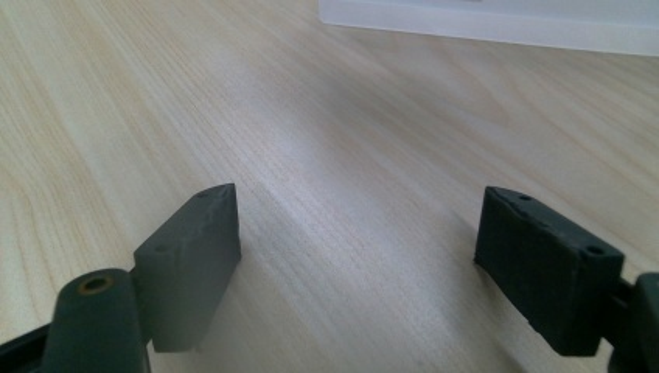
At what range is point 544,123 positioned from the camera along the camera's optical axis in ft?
0.43

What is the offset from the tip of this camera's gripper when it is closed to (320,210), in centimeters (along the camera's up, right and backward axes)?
(-0.2, -1.1, 0.0)

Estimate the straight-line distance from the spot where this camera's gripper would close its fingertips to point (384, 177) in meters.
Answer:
0.02

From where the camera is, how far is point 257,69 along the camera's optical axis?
0.15m

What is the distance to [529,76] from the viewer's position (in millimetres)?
143

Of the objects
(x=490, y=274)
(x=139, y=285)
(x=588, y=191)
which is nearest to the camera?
(x=139, y=285)

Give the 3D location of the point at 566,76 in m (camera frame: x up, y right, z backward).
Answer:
(0.047, 0.101, -0.143)

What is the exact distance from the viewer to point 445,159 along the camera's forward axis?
12.3cm

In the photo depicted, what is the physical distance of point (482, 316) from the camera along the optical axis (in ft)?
0.32

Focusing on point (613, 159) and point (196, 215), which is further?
point (613, 159)

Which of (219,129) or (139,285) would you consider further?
(219,129)

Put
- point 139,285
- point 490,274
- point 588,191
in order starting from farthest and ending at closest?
point 588,191 → point 490,274 → point 139,285

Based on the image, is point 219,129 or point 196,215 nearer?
point 196,215

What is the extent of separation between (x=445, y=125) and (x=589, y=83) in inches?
2.70

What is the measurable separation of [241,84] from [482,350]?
128mm

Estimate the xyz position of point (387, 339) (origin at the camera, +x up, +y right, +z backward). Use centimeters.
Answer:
(-4.3, 1.6, -9.3)

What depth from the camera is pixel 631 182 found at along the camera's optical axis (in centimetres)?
11.7

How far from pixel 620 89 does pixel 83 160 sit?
0.21 meters

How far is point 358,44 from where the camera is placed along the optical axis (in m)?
0.15

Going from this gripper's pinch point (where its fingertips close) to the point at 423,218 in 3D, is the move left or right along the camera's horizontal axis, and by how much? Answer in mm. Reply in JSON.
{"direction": "right", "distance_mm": 22}

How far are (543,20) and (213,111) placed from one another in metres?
0.15

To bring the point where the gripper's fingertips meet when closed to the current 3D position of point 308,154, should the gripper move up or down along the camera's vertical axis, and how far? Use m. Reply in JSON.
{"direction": "up", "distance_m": 0.018}

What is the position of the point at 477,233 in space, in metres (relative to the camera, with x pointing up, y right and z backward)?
(-0.014, 0.045, -0.101)

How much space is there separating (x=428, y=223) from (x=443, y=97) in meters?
0.06

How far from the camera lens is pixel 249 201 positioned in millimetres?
115

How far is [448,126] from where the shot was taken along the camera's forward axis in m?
0.13
